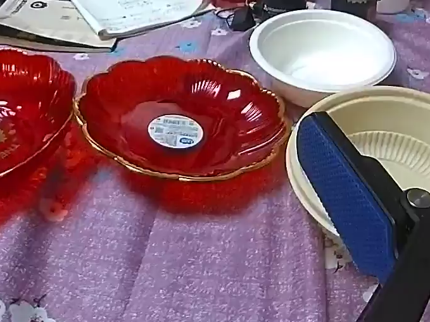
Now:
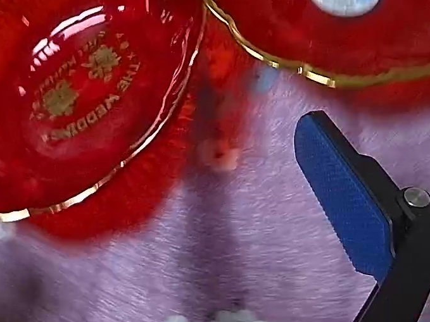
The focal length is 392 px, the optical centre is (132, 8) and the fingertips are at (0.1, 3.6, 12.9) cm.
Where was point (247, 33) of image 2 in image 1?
[96, 138]
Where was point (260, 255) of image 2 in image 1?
[62, 276]
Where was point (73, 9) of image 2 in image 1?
out of view
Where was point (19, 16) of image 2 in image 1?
out of view
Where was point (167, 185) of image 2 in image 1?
[11, 214]
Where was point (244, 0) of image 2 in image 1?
[102, 120]
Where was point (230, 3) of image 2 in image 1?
[91, 118]
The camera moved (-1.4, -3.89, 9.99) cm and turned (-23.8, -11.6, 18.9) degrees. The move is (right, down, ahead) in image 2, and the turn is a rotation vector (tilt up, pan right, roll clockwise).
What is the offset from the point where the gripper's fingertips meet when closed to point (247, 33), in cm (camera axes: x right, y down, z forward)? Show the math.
Same point in image 1: (96, 138)
Lens distortion: too large to triangulate
Depth by eye: about 17.8 cm
Right of the camera: about 5.4 cm
Down from the camera: about 1.2 cm
Offset = (right, down, depth) - fingertips = (5.4, 1.2, 17.8) - (0.1, 3.6, 12.9) = (5.3, -2.4, 4.9) cm
Would the fingertips close on that exact spot? no
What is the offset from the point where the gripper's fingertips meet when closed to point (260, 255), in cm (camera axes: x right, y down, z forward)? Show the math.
Same point in image 1: (62, 276)
Lens distortion: too large to triangulate
Depth by eye: about 13.5 cm
Right of the camera: about 5.4 cm
Down from the camera: about 10.5 cm
Offset = (right, down, depth) - fingertips = (5.4, 10.5, 13.5) - (0.1, 3.6, 12.9) = (5.3, 6.9, 0.6) cm
Would the fingertips close on that exact spot? no
